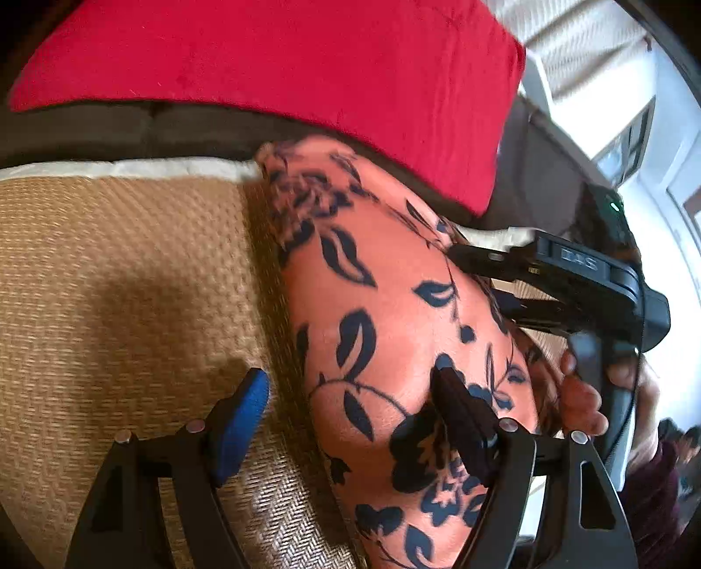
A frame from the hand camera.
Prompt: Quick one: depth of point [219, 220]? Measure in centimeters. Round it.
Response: 18 cm

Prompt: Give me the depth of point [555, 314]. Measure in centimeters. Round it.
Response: 17 cm

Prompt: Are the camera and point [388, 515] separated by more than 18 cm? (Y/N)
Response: N

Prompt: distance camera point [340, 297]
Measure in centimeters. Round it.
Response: 11 cm

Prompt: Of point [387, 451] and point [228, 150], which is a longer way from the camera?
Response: point [228, 150]

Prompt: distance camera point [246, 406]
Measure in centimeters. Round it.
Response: 8 cm

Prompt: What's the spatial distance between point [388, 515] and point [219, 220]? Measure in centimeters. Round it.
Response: 20 cm

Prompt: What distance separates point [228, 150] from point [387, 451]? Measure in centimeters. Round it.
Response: 32 cm

